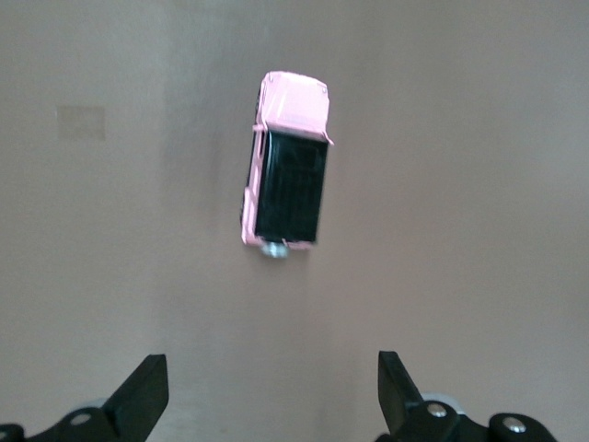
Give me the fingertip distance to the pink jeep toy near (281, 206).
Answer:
4.0 inches.
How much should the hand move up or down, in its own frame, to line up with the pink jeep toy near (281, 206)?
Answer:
2.7 inches up.
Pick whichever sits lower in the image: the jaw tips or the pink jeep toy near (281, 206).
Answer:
The jaw tips.
